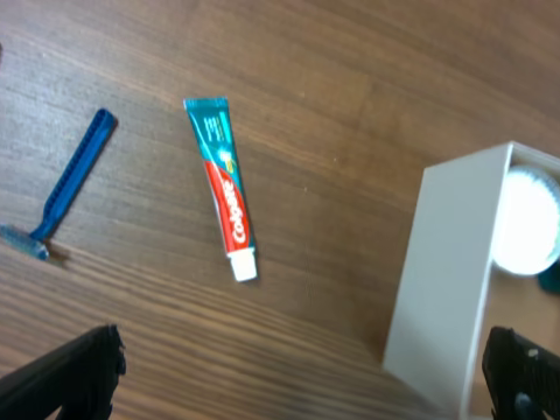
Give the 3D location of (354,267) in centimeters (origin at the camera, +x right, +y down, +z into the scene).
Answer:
(6.4, 5.0, 32.5)

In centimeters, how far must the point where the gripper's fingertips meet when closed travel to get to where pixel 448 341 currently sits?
19.3

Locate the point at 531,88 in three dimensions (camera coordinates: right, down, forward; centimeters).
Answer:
(26.3, -12.8, 37.7)

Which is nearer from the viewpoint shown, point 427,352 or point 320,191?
point 427,352

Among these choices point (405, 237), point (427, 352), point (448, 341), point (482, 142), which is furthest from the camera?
point (482, 142)

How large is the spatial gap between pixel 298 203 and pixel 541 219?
0.188m

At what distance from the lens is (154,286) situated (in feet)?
0.962

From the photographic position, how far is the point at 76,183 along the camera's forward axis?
28.2 centimetres

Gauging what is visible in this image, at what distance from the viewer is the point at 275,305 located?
1.017ft

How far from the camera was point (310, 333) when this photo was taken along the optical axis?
0.314 metres

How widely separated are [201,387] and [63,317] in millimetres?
113

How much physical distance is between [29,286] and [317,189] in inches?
8.88

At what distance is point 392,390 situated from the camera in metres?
0.325

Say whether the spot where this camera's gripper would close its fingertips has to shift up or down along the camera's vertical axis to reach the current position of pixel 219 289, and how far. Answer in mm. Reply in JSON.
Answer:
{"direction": "down", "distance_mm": 29}

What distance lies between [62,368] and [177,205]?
0.230 metres

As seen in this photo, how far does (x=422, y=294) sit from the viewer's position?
0.950 ft

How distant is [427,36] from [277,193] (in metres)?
0.215

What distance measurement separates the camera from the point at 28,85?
0.286m

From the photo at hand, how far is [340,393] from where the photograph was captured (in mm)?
315

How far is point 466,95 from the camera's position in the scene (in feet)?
1.182

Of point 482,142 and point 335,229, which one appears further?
point 482,142

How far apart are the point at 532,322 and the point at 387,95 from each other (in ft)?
0.868

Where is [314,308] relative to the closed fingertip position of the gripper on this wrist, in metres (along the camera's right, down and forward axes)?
(0.024, 0.049, 0.221)

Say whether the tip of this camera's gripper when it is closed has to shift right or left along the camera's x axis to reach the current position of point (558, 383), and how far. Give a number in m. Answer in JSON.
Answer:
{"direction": "right", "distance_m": 0.045}

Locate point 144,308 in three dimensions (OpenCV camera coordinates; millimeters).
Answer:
(-102, 74, 291)

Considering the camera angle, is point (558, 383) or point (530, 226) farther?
point (530, 226)

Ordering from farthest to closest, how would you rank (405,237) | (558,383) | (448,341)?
1. (405,237)
2. (448,341)
3. (558,383)
